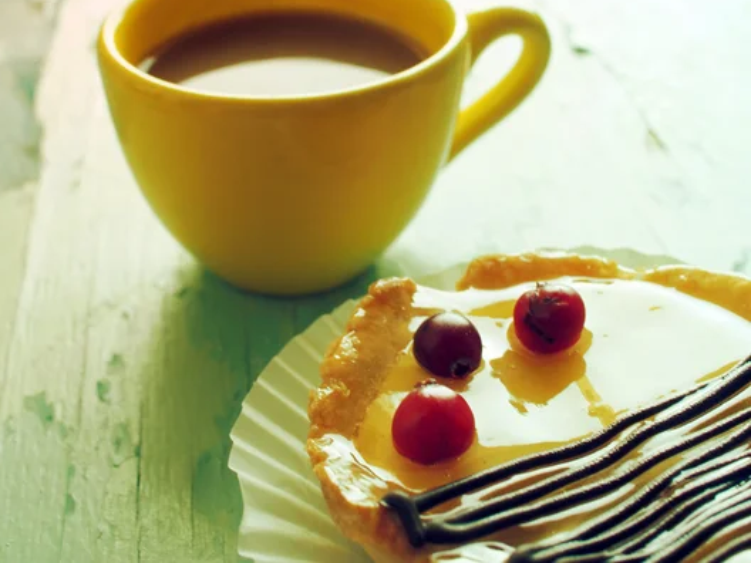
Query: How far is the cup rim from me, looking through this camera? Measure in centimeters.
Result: 30.2cm
